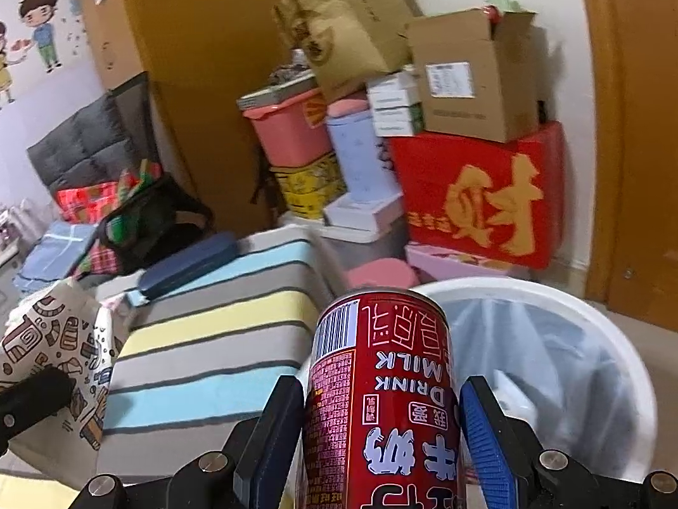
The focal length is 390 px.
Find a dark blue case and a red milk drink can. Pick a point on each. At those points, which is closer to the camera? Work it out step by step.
Dark blue case: at (219, 248), depth ≈ 44.4 cm
Red milk drink can: at (381, 474), depth ≈ 8.4 cm
Comparison: 8.4 < 44.4
Answer: red milk drink can
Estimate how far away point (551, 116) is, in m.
0.74
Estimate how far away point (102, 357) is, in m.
0.12
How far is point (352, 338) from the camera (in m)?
0.11
